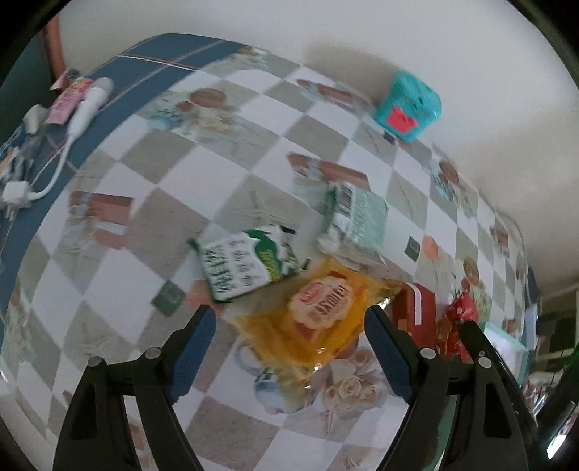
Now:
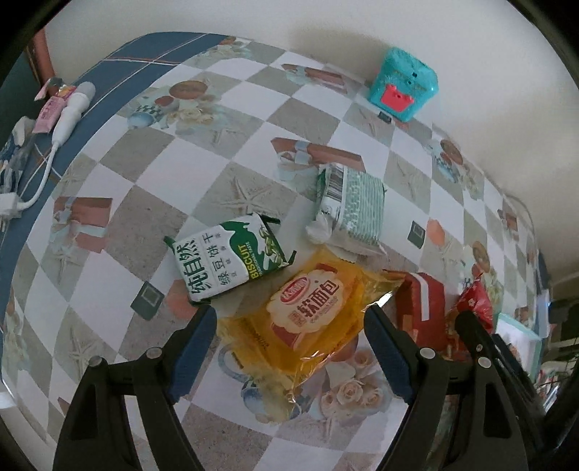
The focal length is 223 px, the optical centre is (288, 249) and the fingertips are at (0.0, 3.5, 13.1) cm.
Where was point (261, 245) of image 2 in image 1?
[280, 253]
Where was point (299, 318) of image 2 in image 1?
[316, 316]
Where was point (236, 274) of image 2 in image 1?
[258, 277]
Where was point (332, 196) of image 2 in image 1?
[342, 212]
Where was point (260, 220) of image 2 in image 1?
[280, 230]
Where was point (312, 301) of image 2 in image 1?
[326, 302]
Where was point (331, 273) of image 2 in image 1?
[341, 279]
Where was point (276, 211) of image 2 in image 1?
[290, 222]
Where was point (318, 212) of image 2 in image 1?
[330, 226]
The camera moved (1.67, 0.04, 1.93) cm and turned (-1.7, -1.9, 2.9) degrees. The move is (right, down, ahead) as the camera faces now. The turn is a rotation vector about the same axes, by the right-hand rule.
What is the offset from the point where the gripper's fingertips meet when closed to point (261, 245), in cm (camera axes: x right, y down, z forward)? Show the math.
In image 1: (280, 253)
Lens distortion: small
Corrected for the turn = (280, 253) rotated by (1.7, 1.9, -2.9) degrees = (287, 247)
Parallax in x = 287 - 261 = 26 px
Pixels from centre = 287 - 288 = -1 px
Depth = (focal length × move right - pixels from centre × move ahead) / parallax = (223 × 1.67 - (-1) × 1.93) / 26 = (372.41 - (-1.93)) / 26 = 374.34 / 26 = 14.4 cm
Right of the camera = (x - centre x) × depth / focal length = (261 - 288) × 14.4 / 223 = -1.7 cm
Down from the camera = (y - centre y) × depth / focal length = (245 - 249) × 14.4 / 223 = -0.3 cm
Offset = (right, down, depth) - fingertips = (-1.7, -0.3, 14.4) - (0.0, 3.5, 13.1) = (-1.7, -3.8, 1.3) cm
Is that point where the fingertips would close? no
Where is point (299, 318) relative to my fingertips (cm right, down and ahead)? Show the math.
In image 1: (316, 316)
Lens distortion: too large to triangulate
Depth by eye ≈ 10.7 cm
Right of the camera = (x - centre x) × depth / focal length = (299 - 288) × 10.7 / 223 = 0.5 cm
Down from the camera = (y - centre y) × depth / focal length = (318 - 249) × 10.7 / 223 = 3.3 cm
Offset = (right, down, depth) - fingertips = (0.5, 3.3, 10.7) - (0.0, 3.5, 13.1) = (0.5, -0.2, -2.4) cm
Is that point where the fingertips would close? yes
